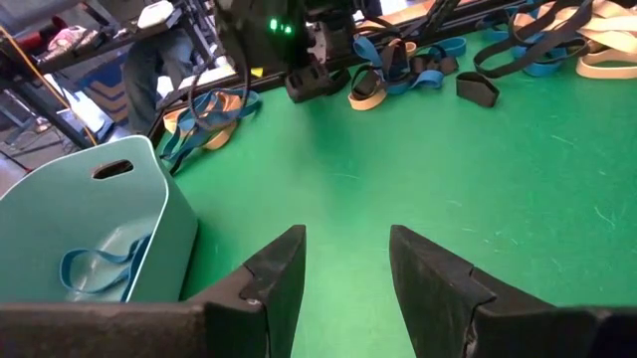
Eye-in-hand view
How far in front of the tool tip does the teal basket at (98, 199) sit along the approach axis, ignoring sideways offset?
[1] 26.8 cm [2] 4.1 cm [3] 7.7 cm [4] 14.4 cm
[1] 26.8 cm
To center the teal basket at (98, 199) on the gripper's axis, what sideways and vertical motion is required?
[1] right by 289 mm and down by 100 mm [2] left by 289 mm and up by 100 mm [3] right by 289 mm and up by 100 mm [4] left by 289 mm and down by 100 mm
[4] left by 289 mm and down by 100 mm
